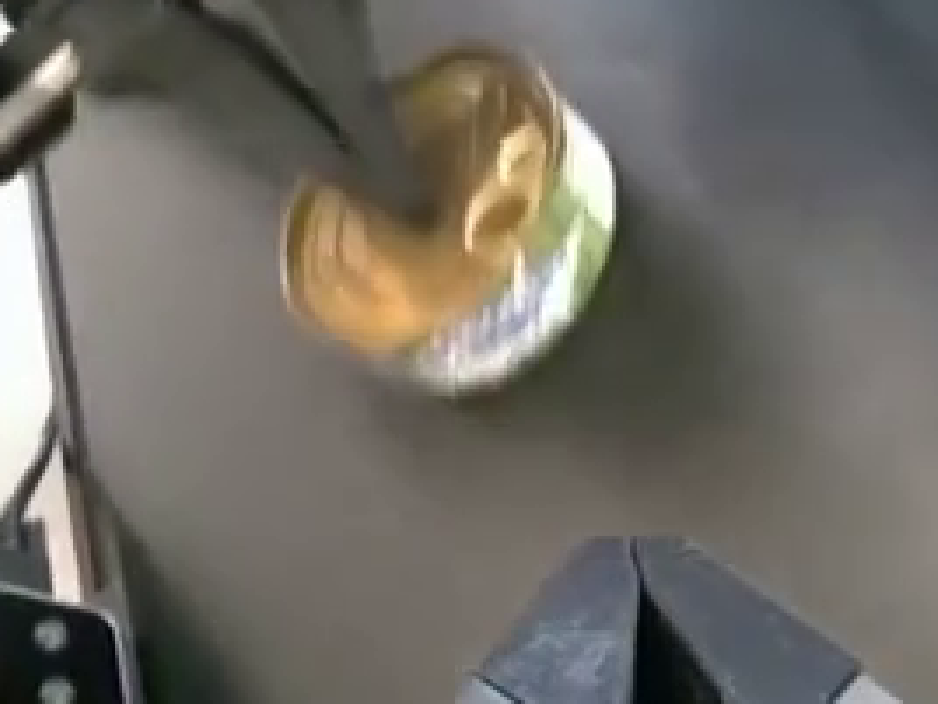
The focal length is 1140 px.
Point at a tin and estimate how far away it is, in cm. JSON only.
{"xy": [460, 236], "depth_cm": 28.3}
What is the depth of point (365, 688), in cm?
27.1
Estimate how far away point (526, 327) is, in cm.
27.8
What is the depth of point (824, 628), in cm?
21.6
